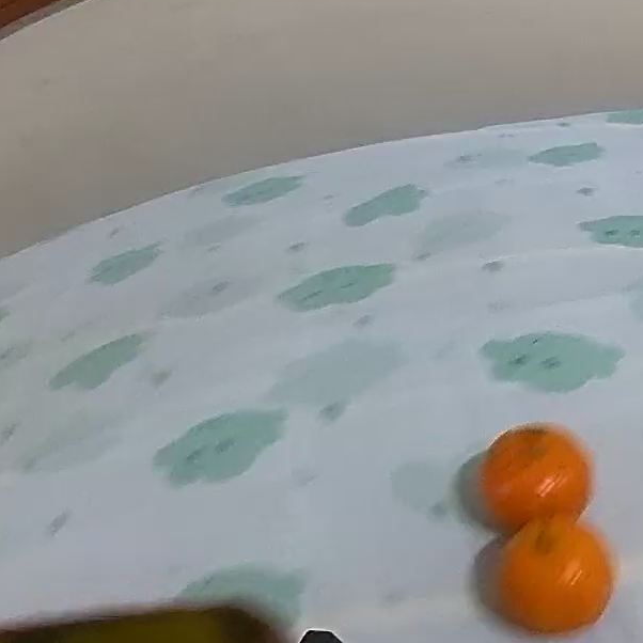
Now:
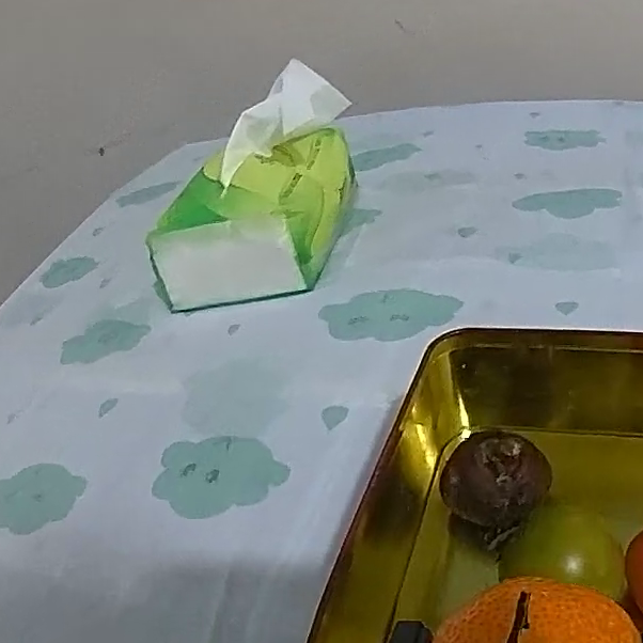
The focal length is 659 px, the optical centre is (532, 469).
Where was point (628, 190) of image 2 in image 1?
[155, 327]
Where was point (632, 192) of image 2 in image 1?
[158, 329]
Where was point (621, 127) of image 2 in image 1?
[186, 226]
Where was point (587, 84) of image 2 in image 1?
[211, 151]
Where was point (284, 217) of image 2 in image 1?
out of view
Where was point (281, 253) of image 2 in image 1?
out of view
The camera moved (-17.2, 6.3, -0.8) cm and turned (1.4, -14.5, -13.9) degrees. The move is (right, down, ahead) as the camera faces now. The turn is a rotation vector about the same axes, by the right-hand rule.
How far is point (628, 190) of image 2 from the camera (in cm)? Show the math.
Same point in image 1: (155, 327)
Lens distortion: too large to triangulate
Depth by eye ≈ 40.4 cm
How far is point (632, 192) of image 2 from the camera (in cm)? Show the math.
Same point in image 1: (158, 329)
Lens distortion: too large to triangulate
Depth by eye ≈ 40.1 cm
